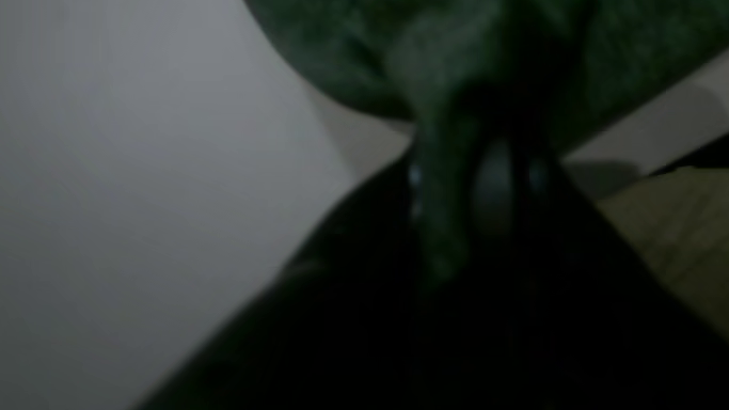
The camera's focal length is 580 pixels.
1. From the viewpoint of this shot, is the surface at (40, 2) under 90 mm away? (Y/N)
N
2. How far is the surface at (694, 182) from where the picture was taken (millimeters)? Answer in a sentence.
In this image, the depth of the surface at (694, 182) is roughly 739 mm.
3. Please determine how far apart the surface at (694, 182) and the surface at (115, 250) are. Report lengths in millimeters. Answer in a sentence.
As the crow flies, the surface at (694, 182) to the surface at (115, 250) is 747 mm.
4. Determine the distance from the surface at (114, 317) to the surface at (40, 2). Report lengths in millimeters. Answer in a sentence.
The distance from the surface at (114, 317) to the surface at (40, 2) is 113 mm.
